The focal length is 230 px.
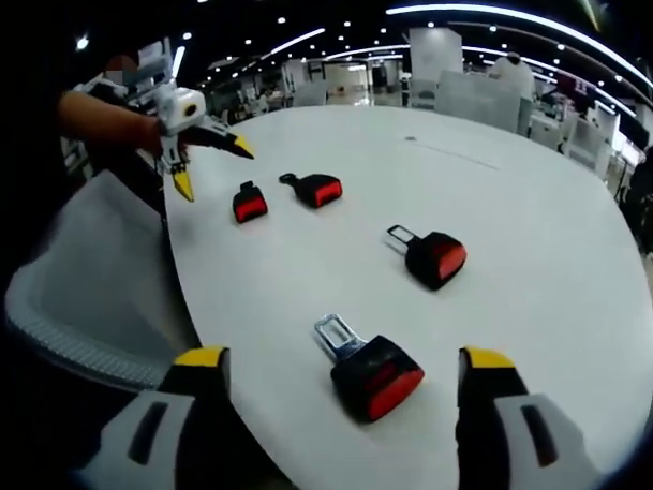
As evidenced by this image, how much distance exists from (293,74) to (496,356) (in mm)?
6941

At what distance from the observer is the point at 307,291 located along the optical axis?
8.31 inches

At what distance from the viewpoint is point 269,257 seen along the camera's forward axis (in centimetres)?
25.5

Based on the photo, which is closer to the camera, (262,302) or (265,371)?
(265,371)

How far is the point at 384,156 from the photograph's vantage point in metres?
0.45

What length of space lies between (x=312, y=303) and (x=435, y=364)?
118 mm

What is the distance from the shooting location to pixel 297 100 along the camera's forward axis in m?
1.63

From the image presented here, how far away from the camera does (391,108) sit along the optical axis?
3.426 ft

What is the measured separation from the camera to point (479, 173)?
1.184 feet

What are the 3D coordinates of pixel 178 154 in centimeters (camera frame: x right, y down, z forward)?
(-23.0, -14.1, 27.5)

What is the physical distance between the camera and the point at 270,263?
248mm

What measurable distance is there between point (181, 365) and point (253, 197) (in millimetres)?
269

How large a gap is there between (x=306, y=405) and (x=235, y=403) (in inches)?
2.26

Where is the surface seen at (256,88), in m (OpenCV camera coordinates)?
(-1.956, -4.335, 4.935)

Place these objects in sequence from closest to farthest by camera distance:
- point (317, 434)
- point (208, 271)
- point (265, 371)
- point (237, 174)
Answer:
point (317, 434)
point (265, 371)
point (208, 271)
point (237, 174)

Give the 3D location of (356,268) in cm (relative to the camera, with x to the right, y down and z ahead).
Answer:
(3.0, 2.4, 22.4)

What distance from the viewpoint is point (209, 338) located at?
18.1 centimetres

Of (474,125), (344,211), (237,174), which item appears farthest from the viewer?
(474,125)

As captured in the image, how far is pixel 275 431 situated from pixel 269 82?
6911 millimetres

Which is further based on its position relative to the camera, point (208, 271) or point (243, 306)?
point (208, 271)

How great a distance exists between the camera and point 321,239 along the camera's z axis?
0.27m

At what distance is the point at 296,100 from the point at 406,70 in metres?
4.71

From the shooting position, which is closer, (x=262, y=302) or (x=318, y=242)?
(x=262, y=302)
